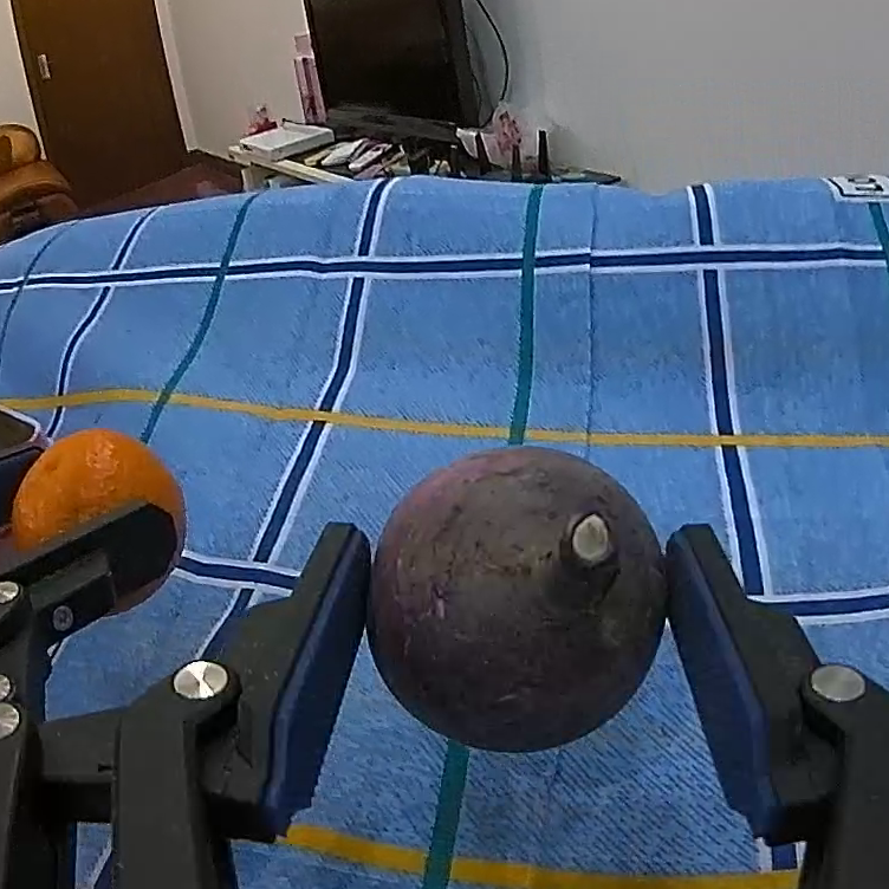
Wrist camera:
Q1. After a left-right flip of the picture, where would the dark purple round fruit near (520, 586) sit relative to the television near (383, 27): right or left?
(A) right
(B) left
A1. (B) left

Q2. If the television tows the dark purple round fruit near (520, 586) behind it, which way is the pair heading in the image, left or right?
(A) left
(B) right
A2. (A) left

Q3. If a depth map placed the television at the distance where the dark purple round fruit near (520, 586) really is, would the mapped distance for the television be too low or too high?
(A) too high
(B) too low
A3. (B) too low

Q4. If a portrait-mode effect kept the foreground crisp and blurred the background, which of the television or the dark purple round fruit near (520, 586) would end up sharper?
(A) the dark purple round fruit
(B) the television
A4. (A) the dark purple round fruit

